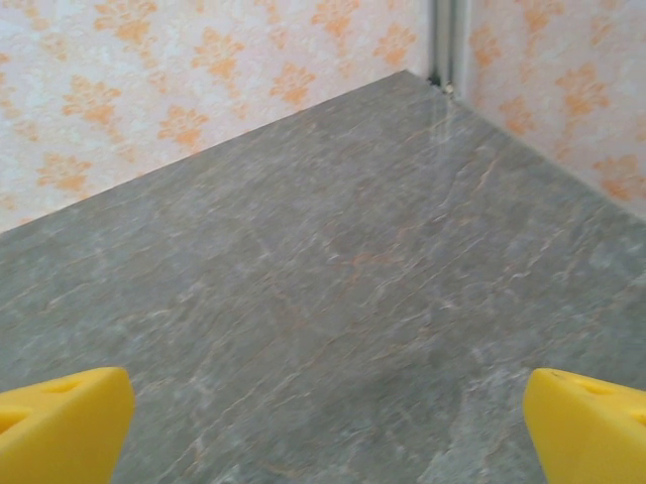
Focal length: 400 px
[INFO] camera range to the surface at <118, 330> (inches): 12.9
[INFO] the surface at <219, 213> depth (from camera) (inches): 15.8
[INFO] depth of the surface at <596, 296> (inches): 10.5
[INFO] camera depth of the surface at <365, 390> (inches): 10.1
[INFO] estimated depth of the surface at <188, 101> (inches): 17.7
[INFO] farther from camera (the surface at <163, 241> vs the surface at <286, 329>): surface at <163, 241>
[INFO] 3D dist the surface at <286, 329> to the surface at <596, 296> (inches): 8.6
